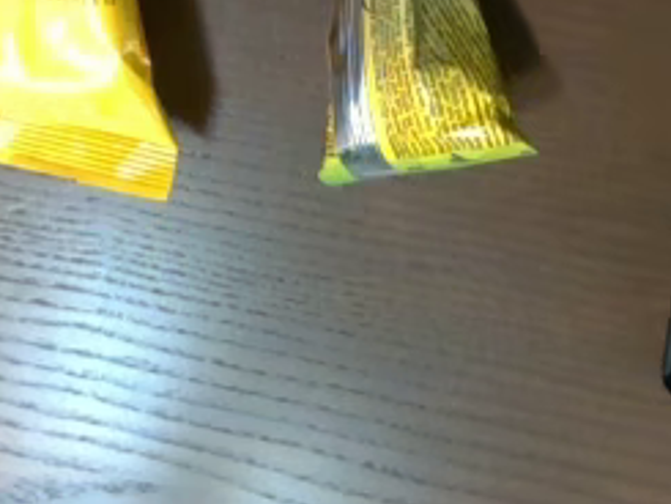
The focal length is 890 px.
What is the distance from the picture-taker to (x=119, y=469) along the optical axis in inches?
10.72

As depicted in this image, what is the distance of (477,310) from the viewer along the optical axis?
25.7 centimetres

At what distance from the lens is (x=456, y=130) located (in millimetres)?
206

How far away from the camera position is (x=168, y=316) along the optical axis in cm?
25.8

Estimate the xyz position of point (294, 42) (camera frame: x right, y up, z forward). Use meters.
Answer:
(-0.011, 0.055, 0.236)

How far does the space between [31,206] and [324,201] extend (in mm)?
83

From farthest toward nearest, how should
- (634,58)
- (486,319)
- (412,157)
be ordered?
(486,319) > (634,58) > (412,157)

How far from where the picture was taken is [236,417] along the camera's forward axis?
0.267 meters

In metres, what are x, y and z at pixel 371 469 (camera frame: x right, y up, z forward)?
(0.011, -0.067, 0.272)

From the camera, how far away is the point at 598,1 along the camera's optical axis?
0.764 ft

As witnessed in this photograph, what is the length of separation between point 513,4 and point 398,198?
2.29 inches

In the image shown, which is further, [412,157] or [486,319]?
[486,319]

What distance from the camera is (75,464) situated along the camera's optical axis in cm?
27.2

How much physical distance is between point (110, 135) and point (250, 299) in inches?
2.64

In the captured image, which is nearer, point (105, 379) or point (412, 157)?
point (412, 157)

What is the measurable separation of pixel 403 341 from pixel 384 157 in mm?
65

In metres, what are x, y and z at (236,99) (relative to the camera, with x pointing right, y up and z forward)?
(-0.027, 0.041, 0.240)

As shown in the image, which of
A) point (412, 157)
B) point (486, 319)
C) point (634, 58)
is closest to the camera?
point (412, 157)

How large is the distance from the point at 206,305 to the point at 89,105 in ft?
0.238

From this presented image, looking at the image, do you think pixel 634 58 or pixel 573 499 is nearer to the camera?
pixel 634 58

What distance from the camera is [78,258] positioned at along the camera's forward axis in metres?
0.253

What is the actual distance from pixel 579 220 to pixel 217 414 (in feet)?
0.391

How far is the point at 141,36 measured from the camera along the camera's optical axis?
20.7 centimetres
